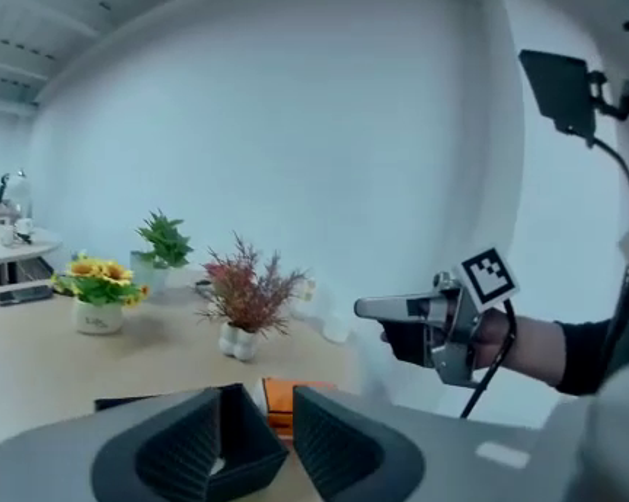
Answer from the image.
1. If I'm looking through this camera, how far away is the spot at pixel (181,352)?
about 40.1 cm
2. Which of the two, the spot at pixel (296,125) or the spot at pixel (105,349), is further from the camera?
the spot at pixel (296,125)
3. For this image, is the camera closer to the spot at pixel (162,320) or not, when compared with the spot at pixel (293,483)?
no
4. Please identify which of the spot at pixel (127,345) and the spot at pixel (173,428) is nearest the camera.
the spot at pixel (173,428)
5. How far is the spot at pixel (173,428) located from the spot at pixel (162,320)?
about 58.5 cm
6. Estimate, in the real 3D scene, the distance from the spot at pixel (293,483) to the spot at pixel (296,125).
about 116.7 cm
